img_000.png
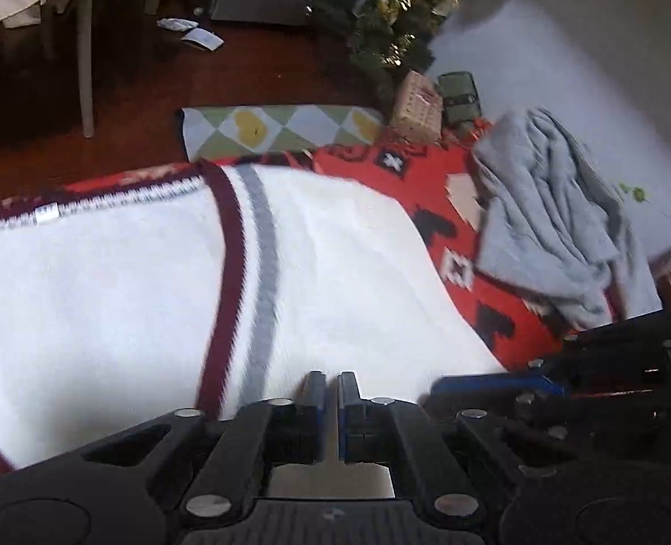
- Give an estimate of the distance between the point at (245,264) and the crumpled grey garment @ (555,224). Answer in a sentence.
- The crumpled grey garment @ (555,224) lies at a distance from the point at (245,264) of about 9 inches.
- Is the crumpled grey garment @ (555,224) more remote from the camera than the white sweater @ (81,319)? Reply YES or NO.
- YES
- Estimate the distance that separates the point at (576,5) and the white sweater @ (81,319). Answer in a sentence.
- Going straight from the point at (576,5) to the white sweater @ (81,319) covers 46 inches.
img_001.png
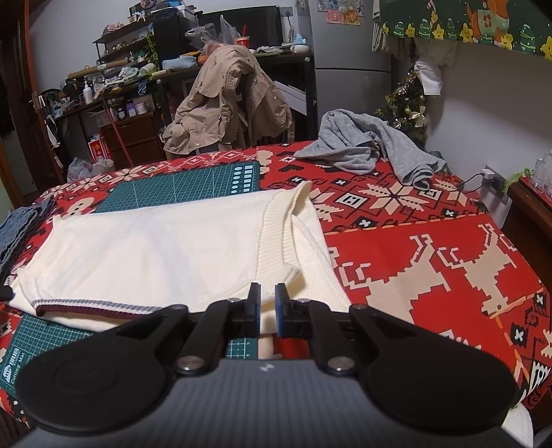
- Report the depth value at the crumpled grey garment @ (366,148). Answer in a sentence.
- Measured from the camera, the crumpled grey garment @ (366,148) is 16 inches away.
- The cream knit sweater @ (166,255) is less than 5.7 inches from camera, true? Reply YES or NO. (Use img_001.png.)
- NO
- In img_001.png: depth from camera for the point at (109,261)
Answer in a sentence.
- The point at (109,261) lies at roughly 10 inches from the camera.
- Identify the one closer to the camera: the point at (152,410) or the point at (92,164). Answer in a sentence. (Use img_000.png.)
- Checking the point at (152,410) against the point at (92,164), the one with less depth is the point at (152,410).
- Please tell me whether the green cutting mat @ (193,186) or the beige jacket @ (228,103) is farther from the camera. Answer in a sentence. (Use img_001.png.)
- Between the green cutting mat @ (193,186) and the beige jacket @ (228,103), the more distant from the lens is the beige jacket.
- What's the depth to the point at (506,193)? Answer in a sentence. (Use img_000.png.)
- The range from the camera to the point at (506,193) is 11 inches.
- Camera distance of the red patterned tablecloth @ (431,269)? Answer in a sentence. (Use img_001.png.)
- The distance from the camera to the red patterned tablecloth @ (431,269) is 8 inches.
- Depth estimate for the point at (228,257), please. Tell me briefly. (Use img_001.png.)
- The point at (228,257) is at a depth of 9 inches.
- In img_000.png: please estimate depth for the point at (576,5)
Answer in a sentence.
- The camera sees the point at (576,5) at a depth of 30 inches.
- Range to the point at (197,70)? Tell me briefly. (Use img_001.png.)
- The depth at the point at (197,70) is 53 inches.
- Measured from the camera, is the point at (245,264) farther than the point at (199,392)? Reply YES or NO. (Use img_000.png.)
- YES
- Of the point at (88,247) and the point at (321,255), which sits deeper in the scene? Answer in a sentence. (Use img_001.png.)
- Of the point at (88,247) and the point at (321,255), the camera is farther from the point at (88,247).
